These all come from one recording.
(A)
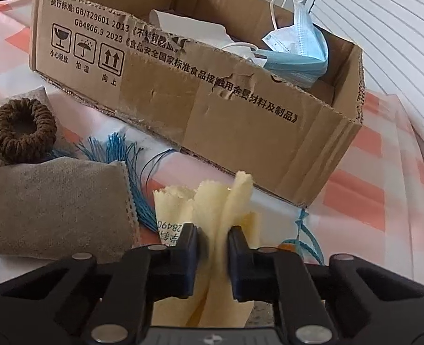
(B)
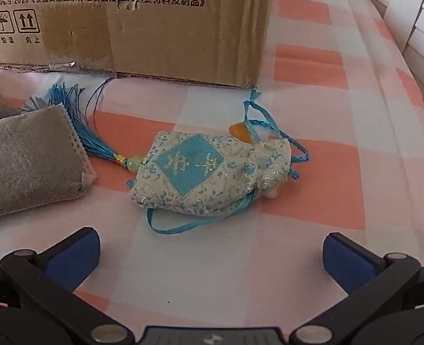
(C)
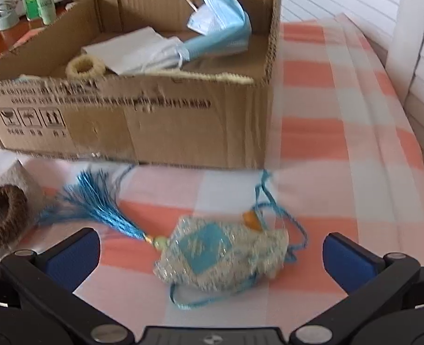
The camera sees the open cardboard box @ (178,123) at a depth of 23.2cm.
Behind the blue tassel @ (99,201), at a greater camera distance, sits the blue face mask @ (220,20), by 10.8cm.
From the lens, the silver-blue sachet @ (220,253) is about 19.3cm away.
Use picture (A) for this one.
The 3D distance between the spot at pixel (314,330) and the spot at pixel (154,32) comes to 19.0cm.
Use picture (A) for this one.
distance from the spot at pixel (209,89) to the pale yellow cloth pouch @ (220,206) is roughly 9.6cm
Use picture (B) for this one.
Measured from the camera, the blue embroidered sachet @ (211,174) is 15.8cm away.
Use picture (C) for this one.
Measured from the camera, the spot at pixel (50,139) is 26.8cm away.
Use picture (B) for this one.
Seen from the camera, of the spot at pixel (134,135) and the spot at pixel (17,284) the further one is the spot at pixel (134,135).
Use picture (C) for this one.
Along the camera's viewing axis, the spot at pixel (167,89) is 21.5cm out.
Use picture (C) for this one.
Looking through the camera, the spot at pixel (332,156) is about 26.4cm away.
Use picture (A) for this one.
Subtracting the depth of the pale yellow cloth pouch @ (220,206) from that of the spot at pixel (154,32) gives 6.5cm.
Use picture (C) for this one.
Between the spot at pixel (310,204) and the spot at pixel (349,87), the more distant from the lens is the spot at pixel (349,87).
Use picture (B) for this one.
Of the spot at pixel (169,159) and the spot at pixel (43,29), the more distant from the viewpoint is the spot at pixel (43,29).
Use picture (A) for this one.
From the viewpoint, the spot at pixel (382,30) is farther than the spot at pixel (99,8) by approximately 37.0cm.
